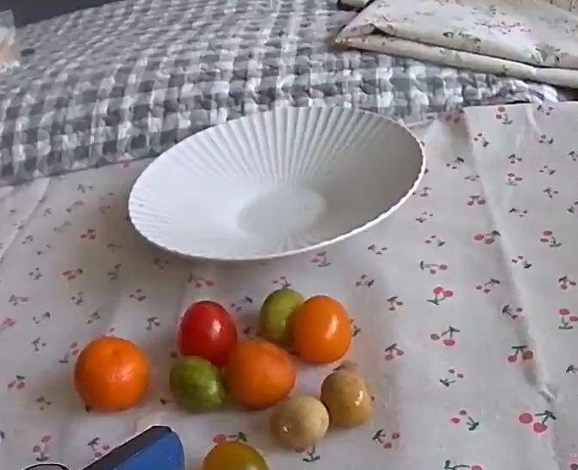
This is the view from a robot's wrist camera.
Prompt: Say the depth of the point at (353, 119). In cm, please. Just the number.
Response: 51.5

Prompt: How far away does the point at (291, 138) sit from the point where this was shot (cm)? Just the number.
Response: 52.8

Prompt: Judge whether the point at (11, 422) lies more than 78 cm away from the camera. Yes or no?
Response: no

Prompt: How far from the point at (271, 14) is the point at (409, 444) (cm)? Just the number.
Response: 62.9

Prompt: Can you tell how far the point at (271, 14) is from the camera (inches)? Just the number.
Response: 30.8

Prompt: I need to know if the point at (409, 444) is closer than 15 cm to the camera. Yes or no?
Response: no

